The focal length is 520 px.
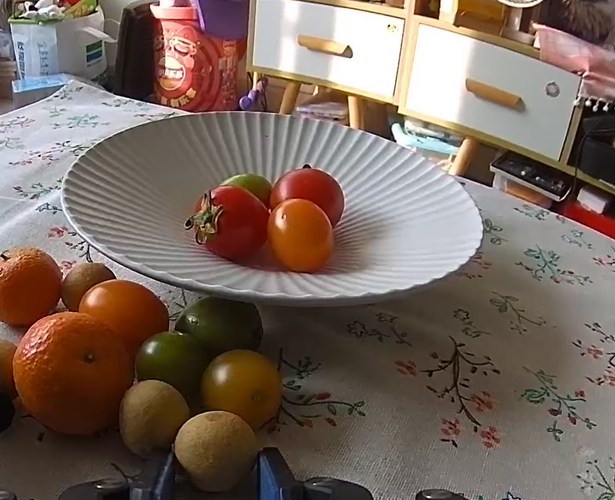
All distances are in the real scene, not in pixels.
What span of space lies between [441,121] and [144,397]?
42.00 inches

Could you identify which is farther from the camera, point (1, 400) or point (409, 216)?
point (409, 216)

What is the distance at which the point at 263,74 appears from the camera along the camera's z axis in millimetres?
1233

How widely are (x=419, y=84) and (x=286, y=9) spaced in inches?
13.63

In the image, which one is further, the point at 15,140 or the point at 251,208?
the point at 15,140

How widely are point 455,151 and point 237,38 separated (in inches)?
25.05

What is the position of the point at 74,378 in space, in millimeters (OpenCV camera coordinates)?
(-72, 39, 147)

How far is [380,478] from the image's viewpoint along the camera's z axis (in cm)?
16.0

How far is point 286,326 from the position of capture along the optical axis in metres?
0.221

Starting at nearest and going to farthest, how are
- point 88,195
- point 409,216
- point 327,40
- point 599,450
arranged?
point 599,450 → point 88,195 → point 409,216 → point 327,40

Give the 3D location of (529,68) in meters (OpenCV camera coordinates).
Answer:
(0.466, -0.386, 0.963)

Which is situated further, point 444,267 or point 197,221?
point 197,221

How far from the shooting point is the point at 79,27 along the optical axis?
4.617 feet

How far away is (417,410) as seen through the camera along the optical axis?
7.47 inches

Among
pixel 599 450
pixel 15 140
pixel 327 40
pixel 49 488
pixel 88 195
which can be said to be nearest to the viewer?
pixel 49 488

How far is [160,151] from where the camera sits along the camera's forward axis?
29.9cm

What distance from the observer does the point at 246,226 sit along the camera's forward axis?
0.239 meters

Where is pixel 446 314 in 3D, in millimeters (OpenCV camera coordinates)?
(70, 30, 252)

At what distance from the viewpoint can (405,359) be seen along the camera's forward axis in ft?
0.699

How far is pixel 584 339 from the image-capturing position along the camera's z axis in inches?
9.79

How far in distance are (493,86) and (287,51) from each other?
47.7cm

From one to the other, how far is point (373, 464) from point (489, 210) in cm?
24.4

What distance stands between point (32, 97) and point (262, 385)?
56.44 inches
